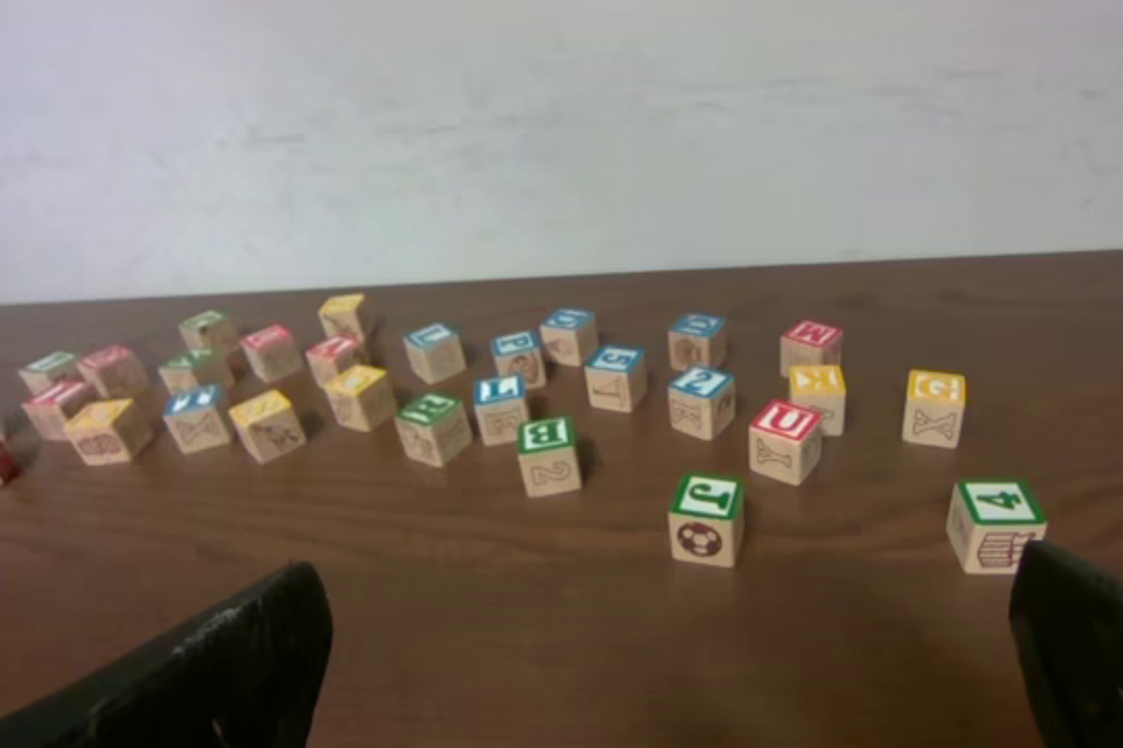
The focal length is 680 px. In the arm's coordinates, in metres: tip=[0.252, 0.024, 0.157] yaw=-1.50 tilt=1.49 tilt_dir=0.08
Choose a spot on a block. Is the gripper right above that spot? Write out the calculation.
Block: at (997, 518)
Where the gripper would land: below the image
Offset right in the image ~ 0.136 m
Offset up in the image ~ 0.159 m
Image right, in the arm's axes = (cos(yaw), sin(yaw)) = (cos(-1.50), sin(-1.50)) = (0.071, -0.997)
Image up, in the arm's axes = (-sin(yaw), cos(yaw)) = (0.997, 0.071)
Move = offset right * image right + offset up * image up = 0.136 * (0.071, -0.997) + 0.159 * (0.997, 0.071) = (0.168, -0.124) m
Target = tip + move = (0.252, 0.024) + (0.168, -0.124) = (0.420, -0.100) m
Length of the move = sqrt(0.168**2 + (-0.124)**2) = 0.209 m
Lined up (within 0.02 m)? 0.209 >= 0.02, so no
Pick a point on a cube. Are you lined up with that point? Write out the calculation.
Cube: at (547, 443)
Where the gripper would land: below the image
Offset right in the image ~ -0.071 m
Offset up in the image ~ 0.232 m
Image right, in the arm's axes = (cos(yaw), sin(yaw)) = (cos(-1.50), sin(-1.50)) = (0.071, -0.997)
Image up, in the arm's axes = (-sin(yaw), cos(yaw)) = (0.997, 0.071)
Move = offset right * image right + offset up * image up = -0.071 * (0.071, -0.997) + 0.232 * (0.997, 0.071) = (0.226, 0.087) m
Target = tip + move = (0.252, 0.024) + (0.226, 0.087) = (0.478, 0.111) m
Length of the move = sqrt(0.226**2 + 0.087**2) = 0.242 m
Lined up (within 0.02 m)? 0.242 >= 0.02, so no
